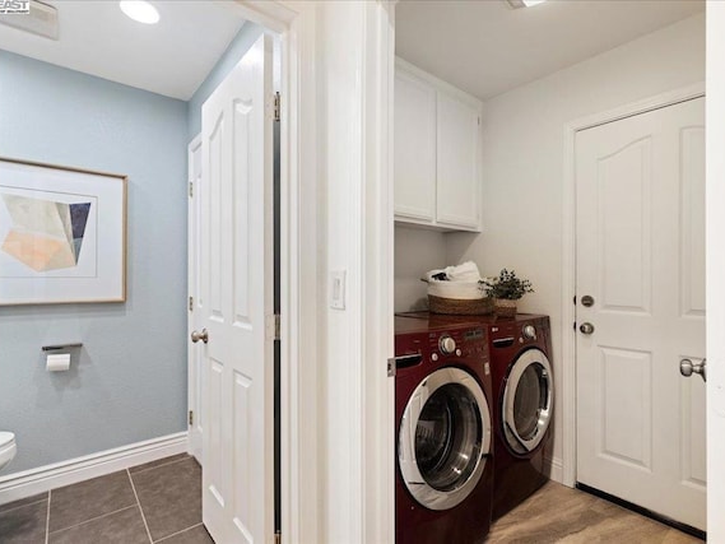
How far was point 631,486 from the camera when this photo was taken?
77.4 inches

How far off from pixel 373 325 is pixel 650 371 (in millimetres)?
1676

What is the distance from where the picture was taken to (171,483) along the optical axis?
217cm

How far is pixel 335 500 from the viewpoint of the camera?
3.97ft

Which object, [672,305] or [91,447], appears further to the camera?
[91,447]

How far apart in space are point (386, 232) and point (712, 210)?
74 centimetres

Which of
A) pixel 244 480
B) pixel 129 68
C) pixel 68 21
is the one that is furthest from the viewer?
pixel 129 68

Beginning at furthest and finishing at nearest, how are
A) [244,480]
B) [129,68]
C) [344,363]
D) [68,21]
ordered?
1. [129,68]
2. [68,21]
3. [244,480]
4. [344,363]

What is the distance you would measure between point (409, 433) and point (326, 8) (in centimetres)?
154

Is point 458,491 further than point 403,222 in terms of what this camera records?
No

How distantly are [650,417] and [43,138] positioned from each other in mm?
3683

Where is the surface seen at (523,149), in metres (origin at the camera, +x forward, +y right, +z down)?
(2.42, 1.04, -0.79)

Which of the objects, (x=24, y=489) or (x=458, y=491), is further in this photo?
(x=24, y=489)

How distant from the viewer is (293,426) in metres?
1.23

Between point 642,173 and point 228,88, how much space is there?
82.1 inches

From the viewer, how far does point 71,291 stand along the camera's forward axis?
2206 mm

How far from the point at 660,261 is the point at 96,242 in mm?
3212

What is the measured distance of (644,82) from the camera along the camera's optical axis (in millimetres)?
1942

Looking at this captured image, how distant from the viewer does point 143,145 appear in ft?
8.06

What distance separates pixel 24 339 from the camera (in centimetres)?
207

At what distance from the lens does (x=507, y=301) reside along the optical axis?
6.96 feet

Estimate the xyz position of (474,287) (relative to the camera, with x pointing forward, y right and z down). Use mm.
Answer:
(2118, 639, 88)

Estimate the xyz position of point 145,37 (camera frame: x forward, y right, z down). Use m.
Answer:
(1.94, -1.15, -1.24)
